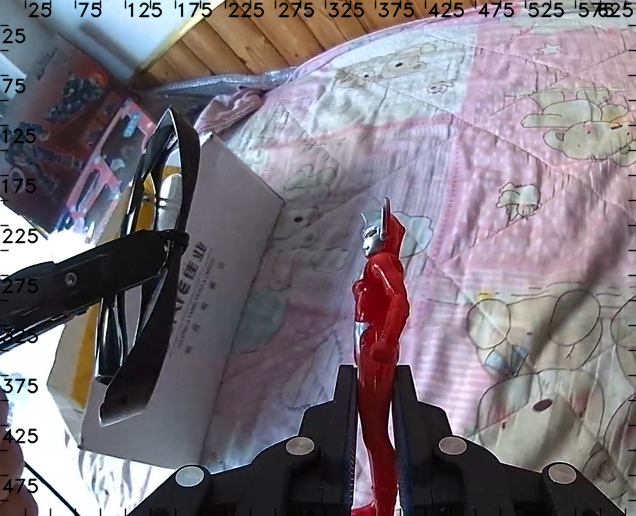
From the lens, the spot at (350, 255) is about 30.3 cm away.
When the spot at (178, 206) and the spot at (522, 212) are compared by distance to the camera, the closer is the spot at (178, 206).
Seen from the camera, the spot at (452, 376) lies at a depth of 19.8 cm.
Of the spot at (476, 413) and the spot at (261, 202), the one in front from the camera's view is the spot at (476, 413).
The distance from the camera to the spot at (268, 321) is 32.3 cm.
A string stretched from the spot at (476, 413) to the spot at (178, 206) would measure 18.7 cm.
